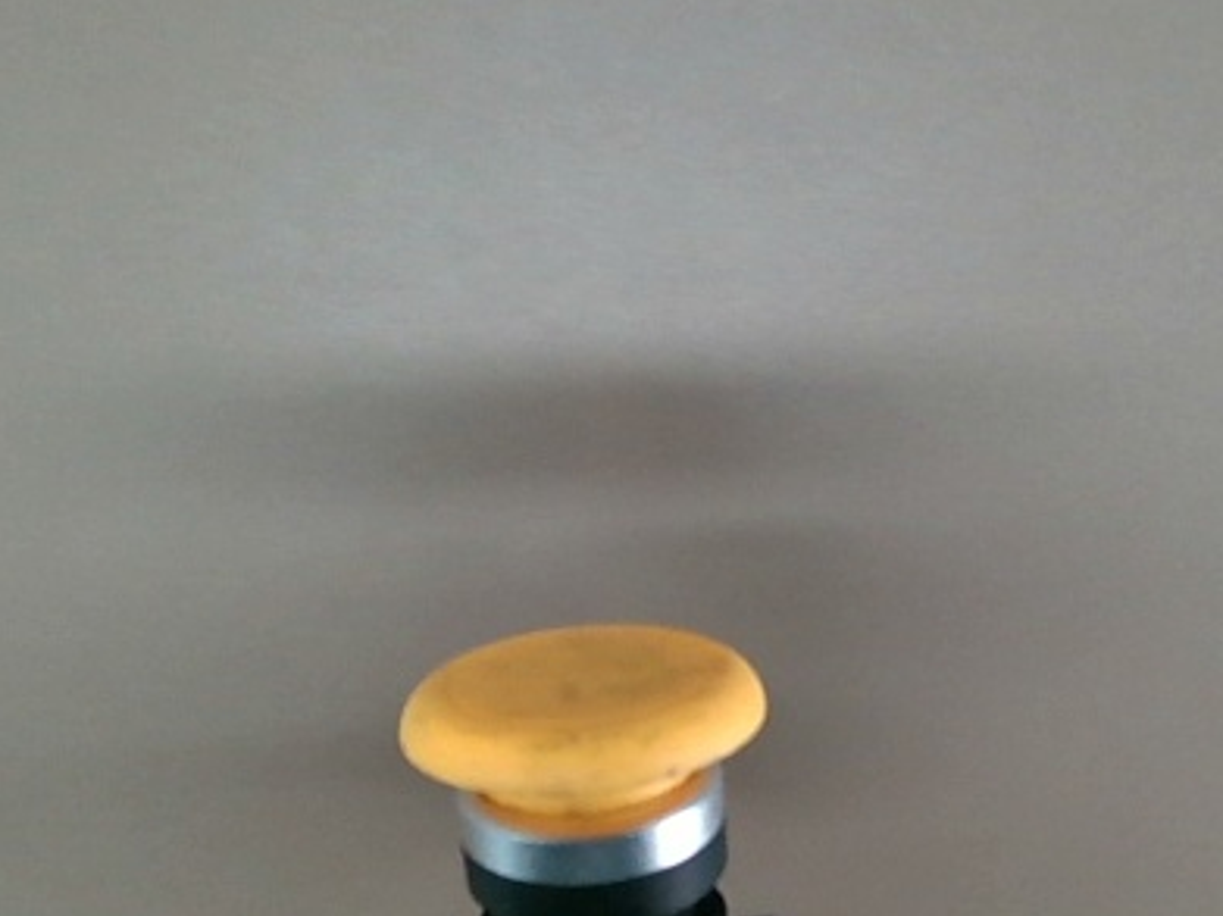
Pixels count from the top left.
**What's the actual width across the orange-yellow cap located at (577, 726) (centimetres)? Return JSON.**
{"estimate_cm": 3.9}

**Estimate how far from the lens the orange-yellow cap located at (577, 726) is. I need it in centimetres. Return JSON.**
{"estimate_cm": 12.8}

